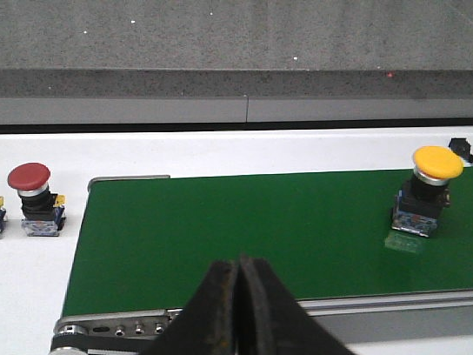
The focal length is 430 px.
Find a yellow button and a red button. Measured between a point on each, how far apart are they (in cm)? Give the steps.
Yellow button: pixel (436, 161), depth ≈ 35.3 cm
Red button: pixel (30, 176), depth ≈ 41.2 cm
Difference in the image plane ≈ 36.2 cm
Depth difference = 41.2 - 35.3 = 5.9 cm
Total distance = √(difference in the image plane² + depth difference²) = √(36.2² + 5.9²) = 36.7 cm
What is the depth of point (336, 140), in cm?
59.9
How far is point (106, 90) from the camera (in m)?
0.556
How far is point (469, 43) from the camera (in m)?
0.625
